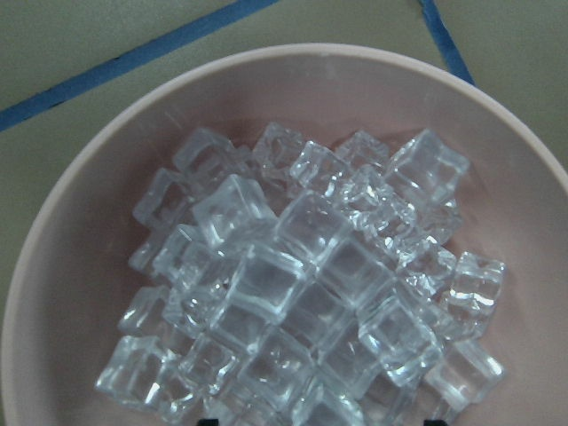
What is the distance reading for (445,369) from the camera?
17.9 centimetres

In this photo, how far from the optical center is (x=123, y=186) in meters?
0.154

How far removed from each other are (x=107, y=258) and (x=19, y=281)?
0.041m

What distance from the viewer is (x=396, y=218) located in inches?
6.94

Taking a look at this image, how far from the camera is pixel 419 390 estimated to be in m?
0.180

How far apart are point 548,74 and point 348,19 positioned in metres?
0.122

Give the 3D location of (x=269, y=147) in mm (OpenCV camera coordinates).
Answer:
(-7, -28, 179)

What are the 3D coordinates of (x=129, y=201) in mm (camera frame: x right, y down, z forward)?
(-62, -4, 164)

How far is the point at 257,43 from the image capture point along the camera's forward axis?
0.230 m

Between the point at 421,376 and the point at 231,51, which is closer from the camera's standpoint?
the point at 421,376

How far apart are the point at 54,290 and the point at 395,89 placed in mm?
139

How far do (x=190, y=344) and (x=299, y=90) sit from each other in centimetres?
11.6

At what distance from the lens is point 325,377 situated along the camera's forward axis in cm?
16.9

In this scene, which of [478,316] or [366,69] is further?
[478,316]

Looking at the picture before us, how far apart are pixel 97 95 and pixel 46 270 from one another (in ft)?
0.409

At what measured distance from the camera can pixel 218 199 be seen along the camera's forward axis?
0.165m

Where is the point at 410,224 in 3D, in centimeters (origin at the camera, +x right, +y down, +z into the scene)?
(5.4, 0.5, 17.7)

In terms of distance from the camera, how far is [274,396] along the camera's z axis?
0.564 ft

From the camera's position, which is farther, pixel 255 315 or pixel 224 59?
pixel 255 315

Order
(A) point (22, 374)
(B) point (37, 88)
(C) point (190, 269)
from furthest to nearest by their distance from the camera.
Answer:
(B) point (37, 88), (C) point (190, 269), (A) point (22, 374)

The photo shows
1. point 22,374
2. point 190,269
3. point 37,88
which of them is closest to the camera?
point 22,374

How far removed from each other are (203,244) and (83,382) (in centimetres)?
7.0

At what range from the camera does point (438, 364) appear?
17.9 cm
